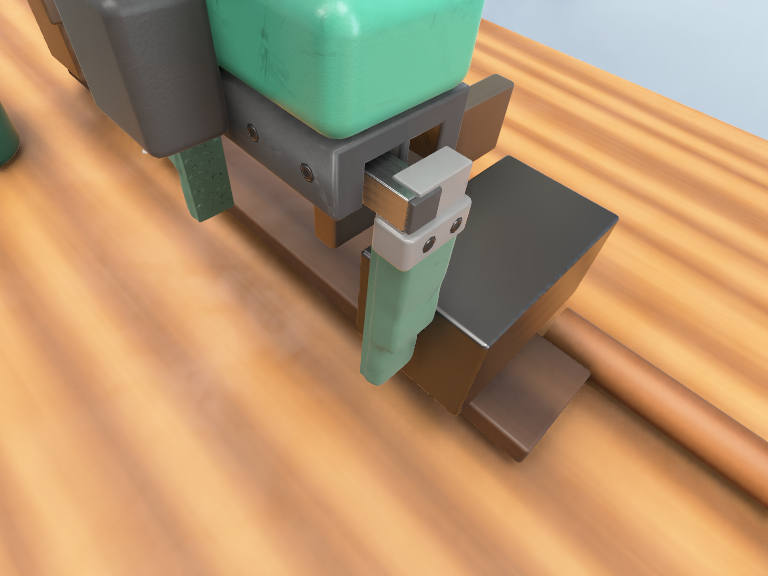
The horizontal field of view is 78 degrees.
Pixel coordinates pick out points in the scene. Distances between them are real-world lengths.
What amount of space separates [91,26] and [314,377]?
0.183 meters

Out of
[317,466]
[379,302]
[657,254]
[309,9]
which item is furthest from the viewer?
[657,254]

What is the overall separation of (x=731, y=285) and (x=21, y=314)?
43.6 cm

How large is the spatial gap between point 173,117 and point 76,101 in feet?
1.216

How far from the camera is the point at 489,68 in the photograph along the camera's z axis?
49.8 centimetres

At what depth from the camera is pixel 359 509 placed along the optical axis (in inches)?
8.19

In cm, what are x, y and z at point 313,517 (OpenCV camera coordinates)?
(-3.0, 9.9, 20.4)

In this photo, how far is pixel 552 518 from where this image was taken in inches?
8.36

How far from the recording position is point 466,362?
0.545ft

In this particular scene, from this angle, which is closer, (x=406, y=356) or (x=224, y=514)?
(x=406, y=356)

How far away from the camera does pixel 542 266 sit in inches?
7.09

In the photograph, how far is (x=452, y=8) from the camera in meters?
0.096

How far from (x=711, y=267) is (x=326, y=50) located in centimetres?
34.2

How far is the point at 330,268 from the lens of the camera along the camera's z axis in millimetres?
266

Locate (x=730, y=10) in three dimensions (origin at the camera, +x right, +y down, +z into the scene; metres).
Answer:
(0.691, -0.554, 0.943)

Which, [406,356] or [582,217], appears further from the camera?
[582,217]

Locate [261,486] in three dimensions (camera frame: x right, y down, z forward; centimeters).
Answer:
(-5.5, 8.9, 21.1)

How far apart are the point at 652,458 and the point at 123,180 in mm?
370

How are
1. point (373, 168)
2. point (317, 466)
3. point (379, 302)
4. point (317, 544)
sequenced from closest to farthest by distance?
point (373, 168) → point (379, 302) → point (317, 544) → point (317, 466)

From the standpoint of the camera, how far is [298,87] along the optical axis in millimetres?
93

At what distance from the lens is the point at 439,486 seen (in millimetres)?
217

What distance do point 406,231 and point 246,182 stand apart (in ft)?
0.739
